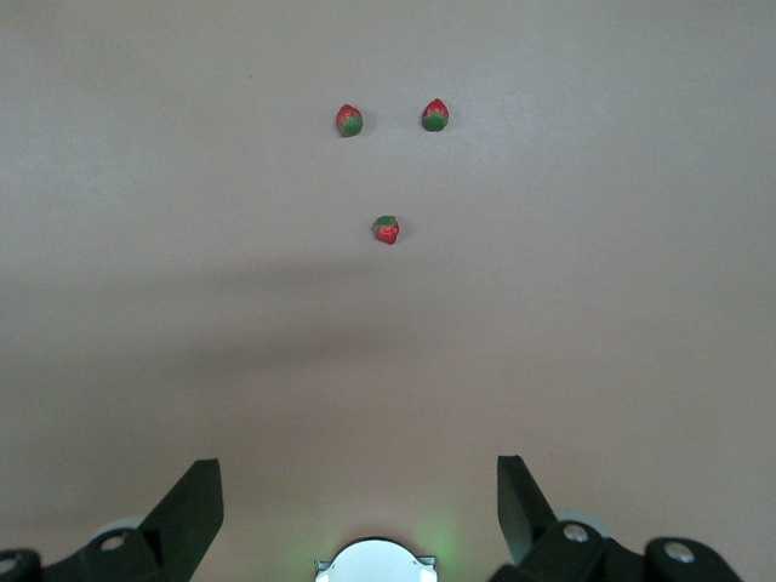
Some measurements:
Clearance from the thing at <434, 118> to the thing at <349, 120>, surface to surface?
7 centimeters

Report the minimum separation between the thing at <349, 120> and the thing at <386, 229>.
11 centimeters

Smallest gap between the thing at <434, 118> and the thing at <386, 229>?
11 centimeters

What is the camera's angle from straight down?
14°

